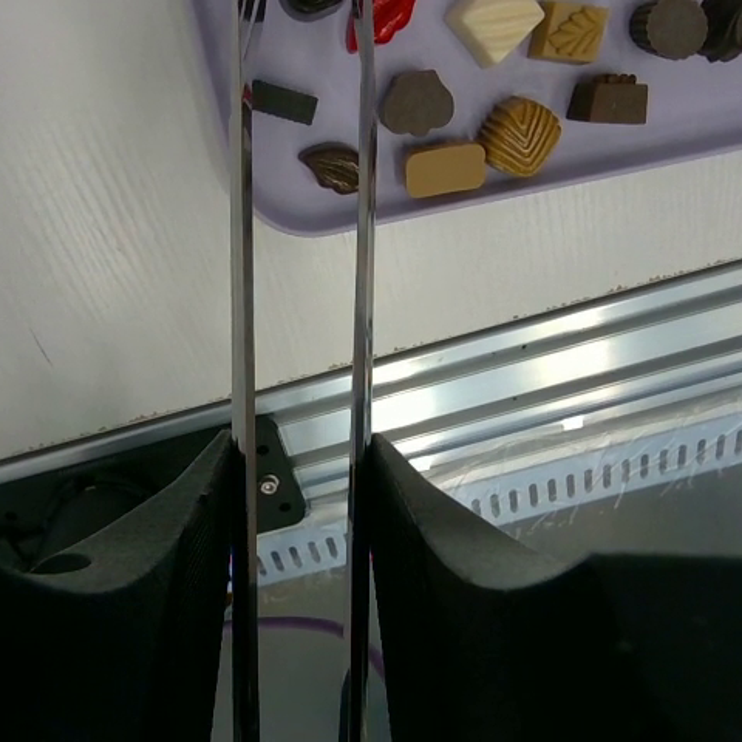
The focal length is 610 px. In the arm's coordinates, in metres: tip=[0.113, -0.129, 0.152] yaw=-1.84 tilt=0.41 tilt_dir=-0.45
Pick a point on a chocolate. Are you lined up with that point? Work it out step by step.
Chocolate: at (416, 107)
Going straight down, the gripper lands at: (277, 271)
Offset right in the image ~ 0.052 m
Offset up in the image ~ 0.069 m
Image right, in the arm's axes = (cos(yaw), sin(yaw)) = (cos(-1.84), sin(-1.84)) = (-0.266, -0.964)
Image up, in the arm's axes = (-sin(yaw), cos(yaw)) = (0.964, -0.266)
Move = offset right * image right + offset up * image up = 0.052 * (-0.266, -0.964) + 0.069 * (0.964, -0.266) = (0.053, -0.068) m
Target = tip + move = (0.113, -0.129) + (0.053, -0.068) = (0.166, -0.197) m
Length of the move = sqrt(0.053**2 + (-0.068)**2) = 0.086 m
Lined up (within 0.02 m)? 0.086 >= 0.02, so no
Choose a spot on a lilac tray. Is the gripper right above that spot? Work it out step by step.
Lilac tray: at (708, 108)
Going straight down, the gripper lands at: (277, 271)
Offset right in the image ~ 0.182 m
Offset up in the image ~ 0.070 m
Image right, in the arm's axes = (cos(yaw), sin(yaw)) = (cos(-1.84), sin(-1.84)) = (-0.266, -0.964)
Image up, in the arm's axes = (-sin(yaw), cos(yaw)) = (0.964, -0.266)
Move = offset right * image right + offset up * image up = 0.182 * (-0.266, -0.964) + 0.070 * (0.964, -0.266) = (0.019, -0.194) m
Target = tip + move = (0.113, -0.129) + (0.019, -0.194) = (0.132, -0.323) m
Length of the move = sqrt(0.019**2 + (-0.194)**2) = 0.195 m
Lined up (within 0.02 m)? 0.195 >= 0.02, so no
